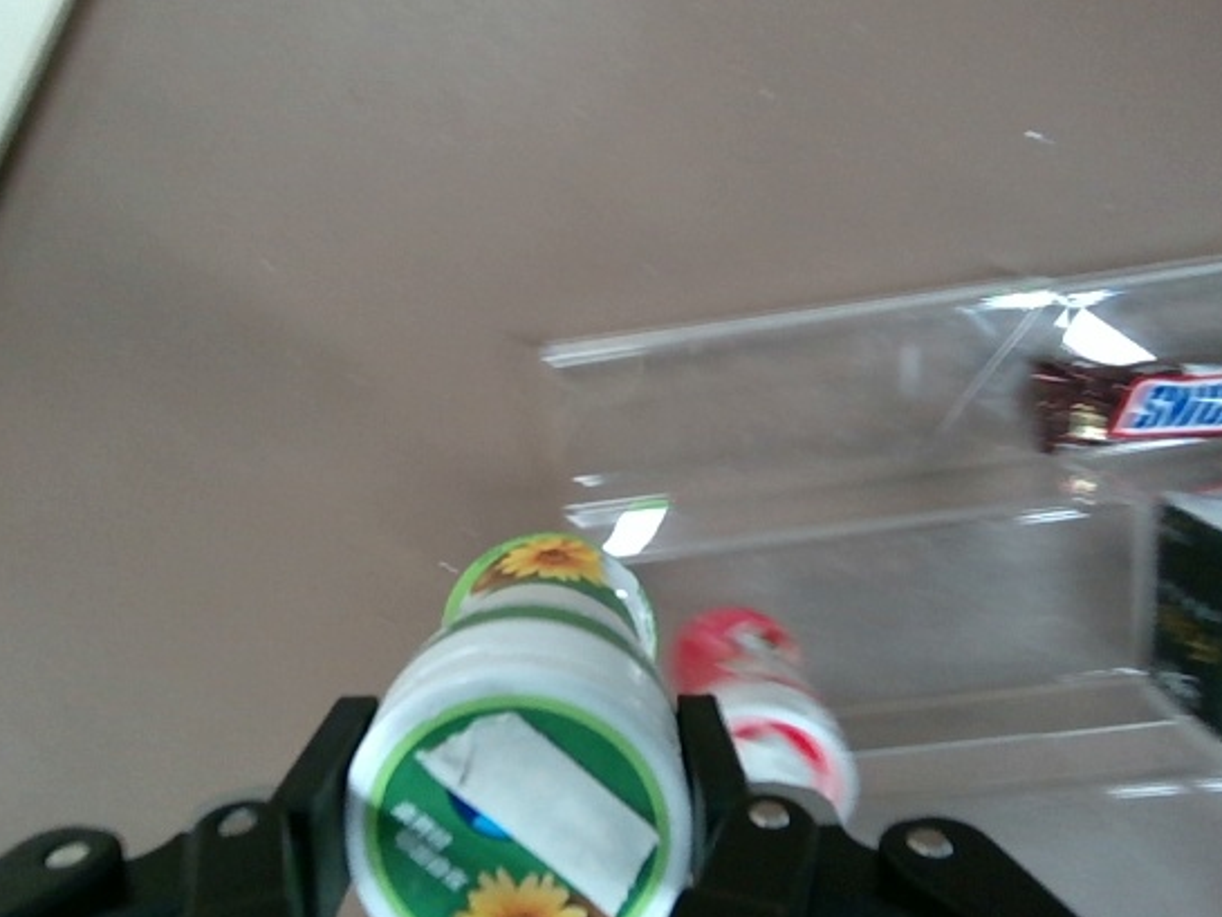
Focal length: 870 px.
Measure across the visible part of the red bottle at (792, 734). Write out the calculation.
Physical size: about 9.0 cm
Edge pixels: (697, 617), (853, 809)
Apparent size = sqrt((853 - 697)^2 + (809 - 617)^2) = 247 px
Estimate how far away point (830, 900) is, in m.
0.095
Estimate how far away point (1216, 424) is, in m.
0.362
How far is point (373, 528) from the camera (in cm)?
44.4
